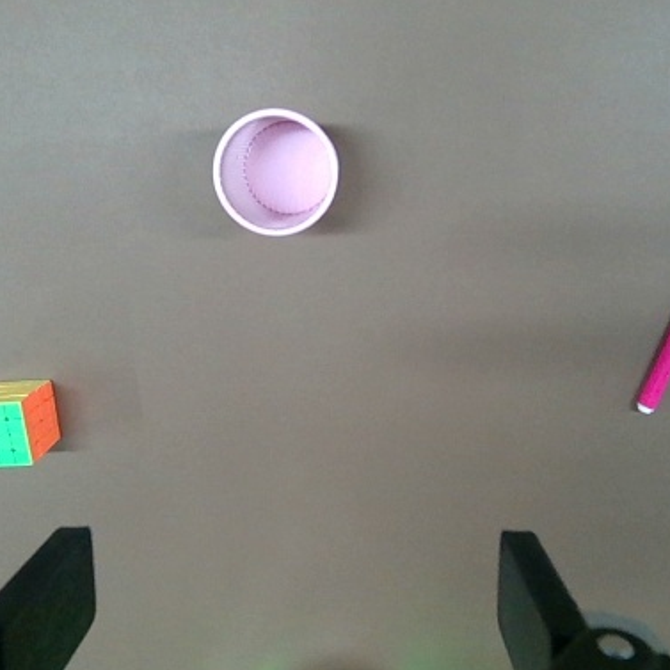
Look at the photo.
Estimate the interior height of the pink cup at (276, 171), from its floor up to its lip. 93mm.
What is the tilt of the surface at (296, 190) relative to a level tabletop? 3 deg.
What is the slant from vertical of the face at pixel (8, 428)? 90 deg.
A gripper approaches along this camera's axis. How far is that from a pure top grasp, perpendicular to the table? 16 deg.
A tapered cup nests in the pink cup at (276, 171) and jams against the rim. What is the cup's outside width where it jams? 81mm.
